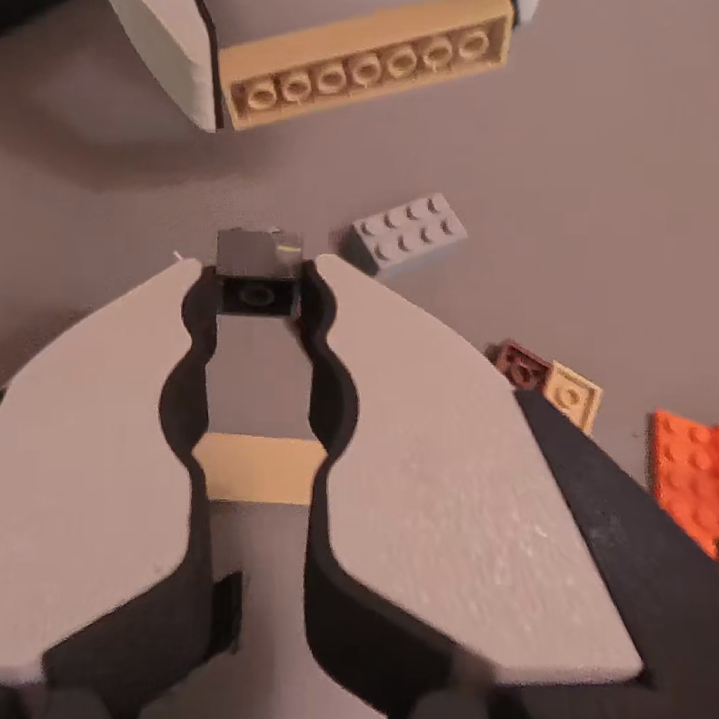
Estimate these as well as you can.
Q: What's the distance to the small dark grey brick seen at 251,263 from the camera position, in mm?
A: approx. 129 mm
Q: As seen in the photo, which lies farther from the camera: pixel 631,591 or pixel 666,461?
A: pixel 666,461
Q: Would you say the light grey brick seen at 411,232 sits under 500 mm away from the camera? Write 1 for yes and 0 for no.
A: 1
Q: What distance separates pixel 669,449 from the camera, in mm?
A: approx. 218 mm
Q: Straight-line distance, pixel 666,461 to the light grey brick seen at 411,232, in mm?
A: approx. 94 mm
